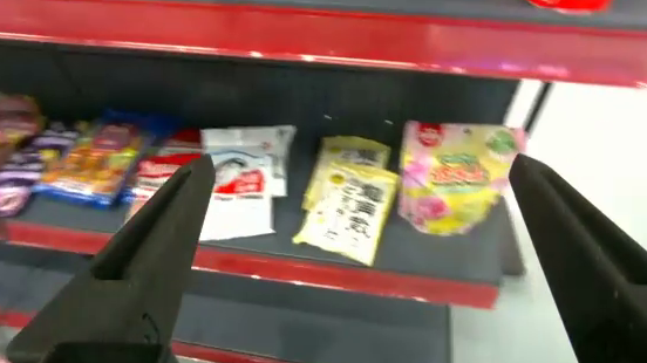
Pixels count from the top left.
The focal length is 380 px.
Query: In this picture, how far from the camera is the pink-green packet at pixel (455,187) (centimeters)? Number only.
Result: 56.9
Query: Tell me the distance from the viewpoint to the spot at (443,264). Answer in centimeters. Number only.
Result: 60.8
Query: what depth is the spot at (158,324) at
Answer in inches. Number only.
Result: 3.4
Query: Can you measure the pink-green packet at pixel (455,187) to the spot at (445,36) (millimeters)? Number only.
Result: 321
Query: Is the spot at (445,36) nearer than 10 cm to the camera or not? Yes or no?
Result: no
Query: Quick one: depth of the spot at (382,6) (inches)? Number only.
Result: 11.6
